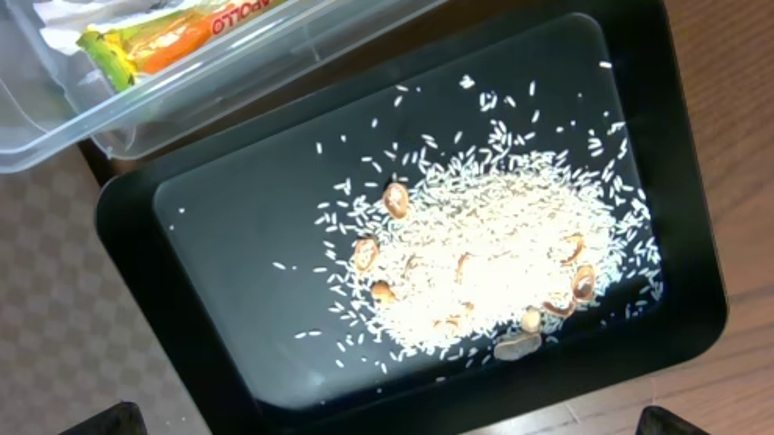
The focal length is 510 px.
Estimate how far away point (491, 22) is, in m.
0.24
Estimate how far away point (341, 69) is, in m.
0.25
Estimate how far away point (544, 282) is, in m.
0.28
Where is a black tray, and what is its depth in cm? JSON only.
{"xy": [205, 216], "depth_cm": 27.6}
